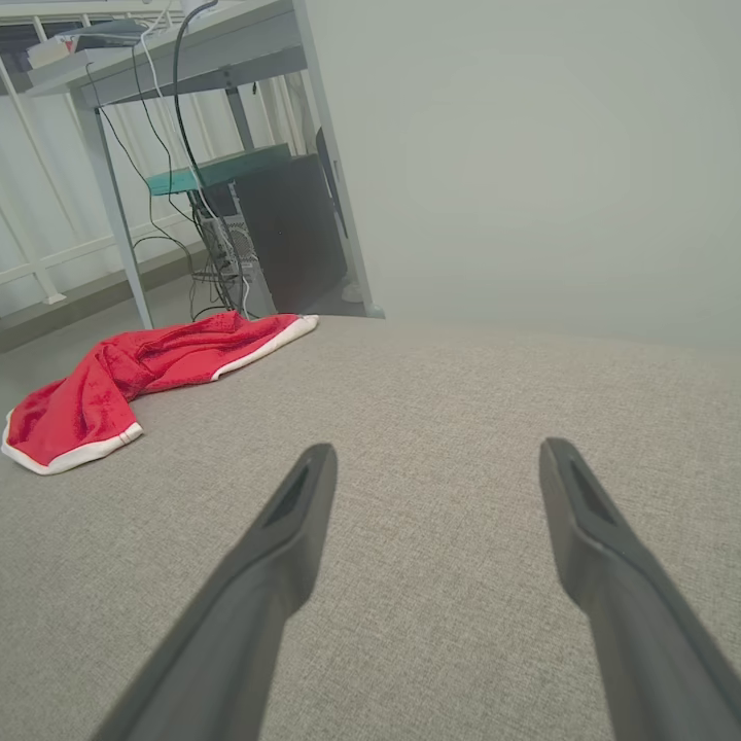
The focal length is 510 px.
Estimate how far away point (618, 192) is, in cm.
66.6
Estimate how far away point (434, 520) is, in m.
0.28
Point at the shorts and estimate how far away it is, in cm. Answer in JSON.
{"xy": [135, 386], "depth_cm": 49.4}
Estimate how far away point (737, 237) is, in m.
0.62
